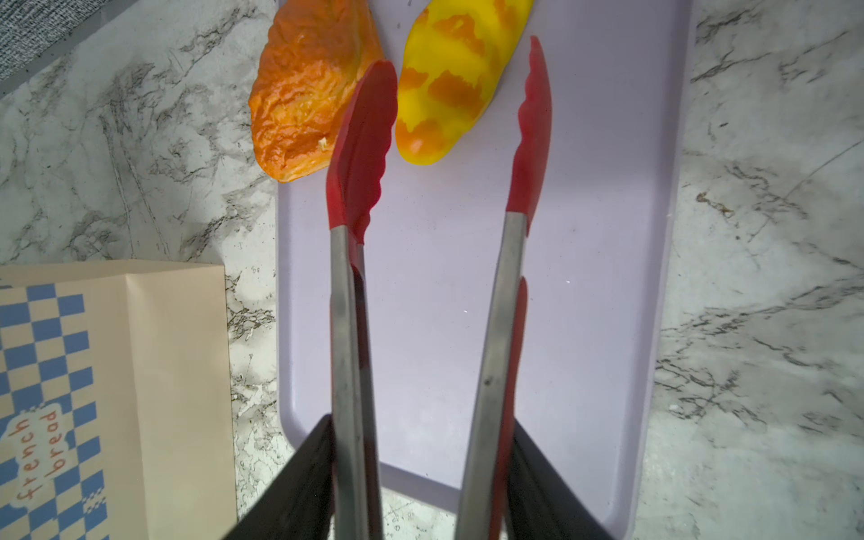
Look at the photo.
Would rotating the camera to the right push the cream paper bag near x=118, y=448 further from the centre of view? Yes.
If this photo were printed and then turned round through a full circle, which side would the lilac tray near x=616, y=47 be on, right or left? Right.
